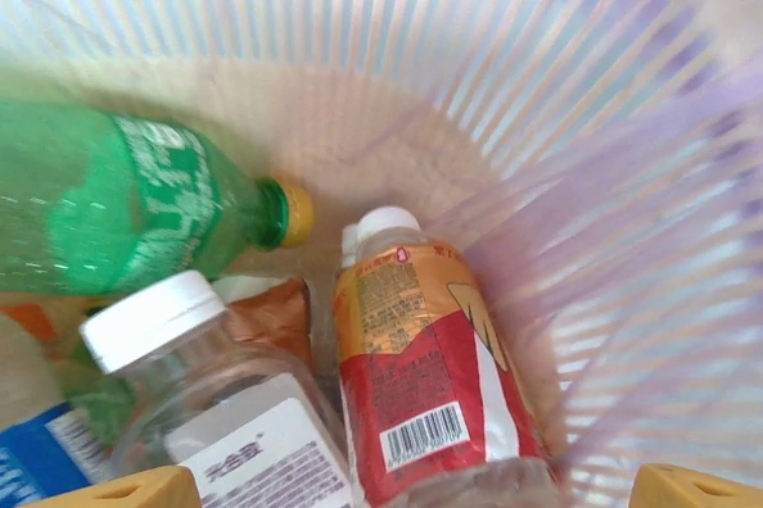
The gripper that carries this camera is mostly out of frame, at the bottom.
- Tell me how far the end effector's fingertips are from the green bottle.
- 12.5 cm
